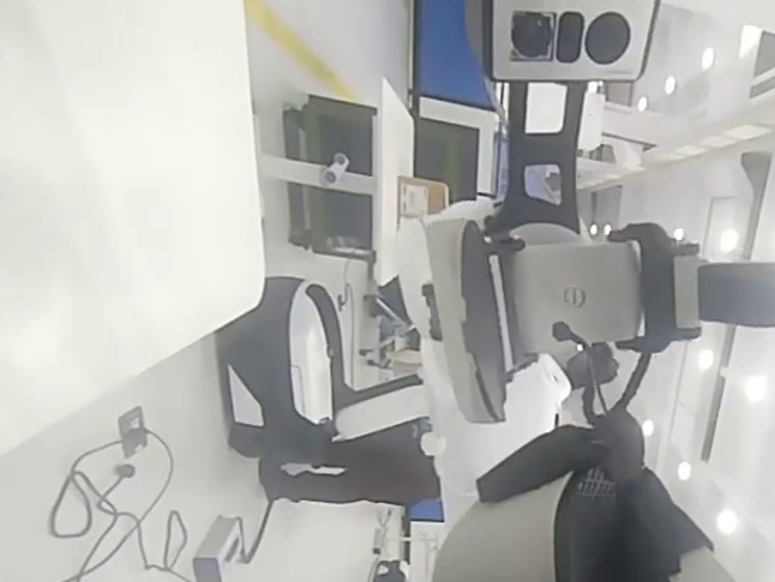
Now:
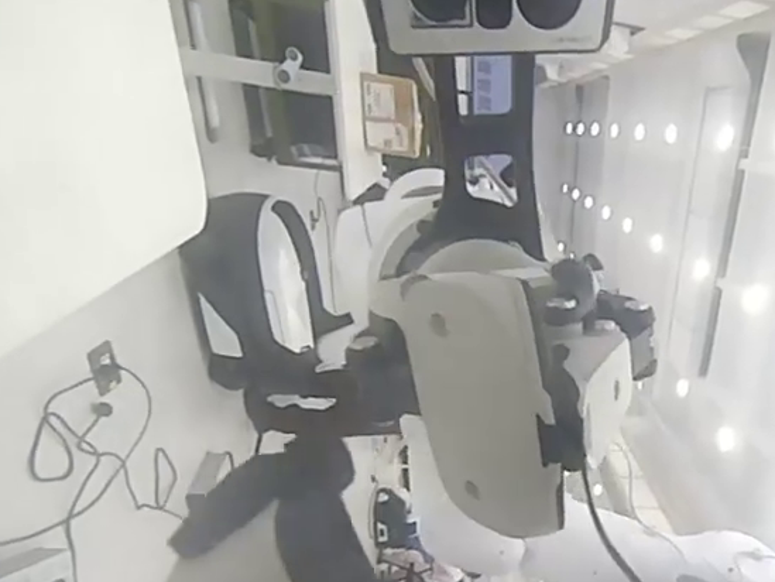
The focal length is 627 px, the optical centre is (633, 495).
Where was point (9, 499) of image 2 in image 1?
[26, 553]
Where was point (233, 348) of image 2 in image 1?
[256, 418]
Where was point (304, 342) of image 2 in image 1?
[323, 414]
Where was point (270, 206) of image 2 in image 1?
[304, 289]
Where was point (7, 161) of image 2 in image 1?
[114, 239]
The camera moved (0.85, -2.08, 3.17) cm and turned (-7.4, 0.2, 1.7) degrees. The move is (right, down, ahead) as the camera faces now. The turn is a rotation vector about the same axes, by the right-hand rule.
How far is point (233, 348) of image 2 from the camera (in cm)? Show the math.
Match in image 1: (256, 418)
Lens distortion: small
Corrected for the turn = (256, 418) rotated by (7.4, -0.2, -1.7) degrees = (241, 345)
Parallax in x = 241 − 233 = 8 px, too small to triangulate
Estimated depth ≈ 234.1 cm
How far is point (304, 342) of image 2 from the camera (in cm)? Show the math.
Match in image 1: (323, 414)
Lens distortion: small
Corrected for the turn = (323, 414) rotated by (7.4, -0.2, -1.7) degrees = (309, 339)
Parallax in x = 309 − 304 = 5 px, too small to triangulate
Estimated depth ≈ 248.5 cm
